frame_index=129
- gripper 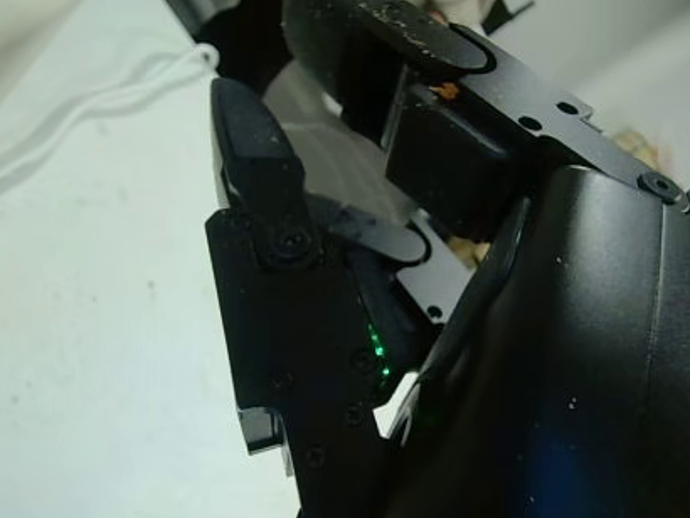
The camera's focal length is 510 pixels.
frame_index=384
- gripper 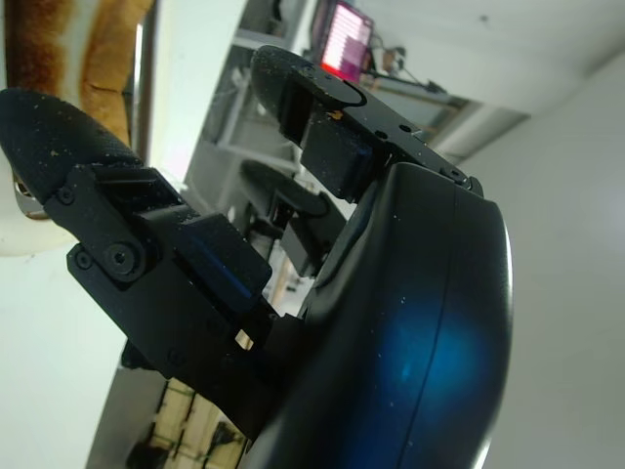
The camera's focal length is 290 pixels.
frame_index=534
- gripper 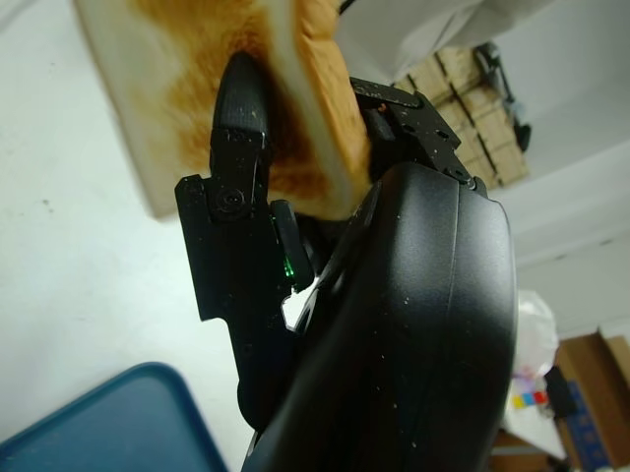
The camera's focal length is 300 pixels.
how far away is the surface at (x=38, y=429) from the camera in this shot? About 16.8 cm from the camera.
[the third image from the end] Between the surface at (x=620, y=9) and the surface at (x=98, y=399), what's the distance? They're about 325.7 cm apart.
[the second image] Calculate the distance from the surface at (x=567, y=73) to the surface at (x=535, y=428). Looks like 360.1 cm.
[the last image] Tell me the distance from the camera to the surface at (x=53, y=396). Maybe 18.5 cm.
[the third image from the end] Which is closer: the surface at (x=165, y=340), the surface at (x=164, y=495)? Going with the surface at (x=164, y=495).
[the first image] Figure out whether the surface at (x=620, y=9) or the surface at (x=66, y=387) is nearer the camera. The nearer one is the surface at (x=66, y=387).
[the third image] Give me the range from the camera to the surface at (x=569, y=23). It's 217.2 cm away.
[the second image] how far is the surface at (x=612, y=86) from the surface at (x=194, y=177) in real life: Somewhere around 414.4 cm.
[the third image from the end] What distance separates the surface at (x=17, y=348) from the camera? 24.5 cm, roughly.
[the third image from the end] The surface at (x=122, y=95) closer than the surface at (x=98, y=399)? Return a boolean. False
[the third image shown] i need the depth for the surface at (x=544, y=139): I'd estimate 255.1 cm.
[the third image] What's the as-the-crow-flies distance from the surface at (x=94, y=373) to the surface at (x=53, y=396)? Roughly 2.6 cm in a straight line.
